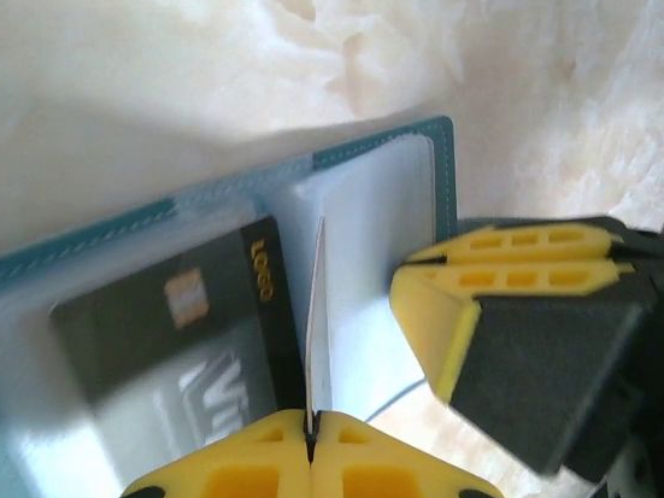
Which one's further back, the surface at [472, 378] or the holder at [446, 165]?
holder at [446, 165]
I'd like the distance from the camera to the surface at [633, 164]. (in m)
0.303
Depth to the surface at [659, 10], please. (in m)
0.272
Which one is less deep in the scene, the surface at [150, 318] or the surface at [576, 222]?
surface at [150, 318]
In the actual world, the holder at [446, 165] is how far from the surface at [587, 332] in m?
0.075
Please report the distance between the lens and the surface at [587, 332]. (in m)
0.112
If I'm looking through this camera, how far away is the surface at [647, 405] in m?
0.121
